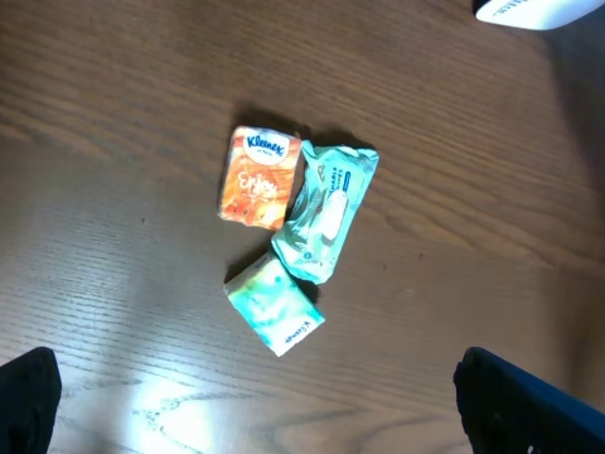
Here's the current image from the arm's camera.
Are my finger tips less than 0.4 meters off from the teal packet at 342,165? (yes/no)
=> yes
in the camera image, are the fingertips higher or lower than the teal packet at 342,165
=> lower
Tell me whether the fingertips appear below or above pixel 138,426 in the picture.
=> above
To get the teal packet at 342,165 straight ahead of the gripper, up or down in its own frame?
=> down
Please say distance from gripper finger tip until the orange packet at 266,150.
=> 0.235 meters
